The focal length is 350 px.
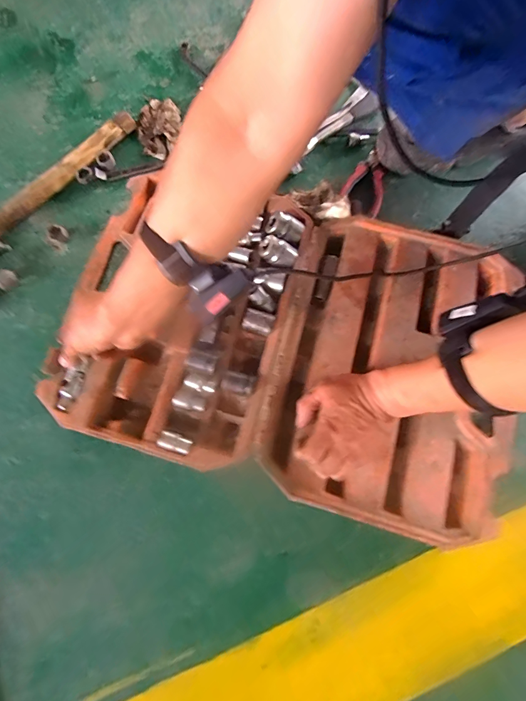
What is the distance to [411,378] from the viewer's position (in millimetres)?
373

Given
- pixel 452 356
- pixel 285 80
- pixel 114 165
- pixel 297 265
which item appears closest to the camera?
pixel 285 80

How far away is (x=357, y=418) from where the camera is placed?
421 millimetres

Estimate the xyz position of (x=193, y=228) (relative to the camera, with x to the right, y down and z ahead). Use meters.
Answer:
(-0.061, -0.107, 0.296)

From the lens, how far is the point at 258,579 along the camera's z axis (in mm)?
451

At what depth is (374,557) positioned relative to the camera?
459 millimetres

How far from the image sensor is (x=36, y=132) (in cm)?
57.7

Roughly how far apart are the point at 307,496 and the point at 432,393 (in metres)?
0.192

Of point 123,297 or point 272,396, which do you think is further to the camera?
point 272,396

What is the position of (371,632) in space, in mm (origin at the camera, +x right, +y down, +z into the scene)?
(129, 337, 449)

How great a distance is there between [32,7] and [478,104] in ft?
2.774

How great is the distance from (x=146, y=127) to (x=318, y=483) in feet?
2.074

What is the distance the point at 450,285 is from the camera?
1.622 feet

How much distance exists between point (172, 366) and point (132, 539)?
22.6 centimetres

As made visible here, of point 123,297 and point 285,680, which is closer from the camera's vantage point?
point 123,297

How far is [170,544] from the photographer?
0.456 meters

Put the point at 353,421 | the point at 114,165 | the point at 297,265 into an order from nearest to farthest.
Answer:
the point at 353,421 < the point at 297,265 < the point at 114,165

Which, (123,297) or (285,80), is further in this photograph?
(123,297)

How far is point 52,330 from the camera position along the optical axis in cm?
51.0

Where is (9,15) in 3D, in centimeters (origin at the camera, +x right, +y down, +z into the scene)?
(-50.0, -66.1, 62.9)

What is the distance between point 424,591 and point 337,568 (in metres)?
0.107

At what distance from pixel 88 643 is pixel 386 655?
353mm

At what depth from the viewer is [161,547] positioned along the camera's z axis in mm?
454
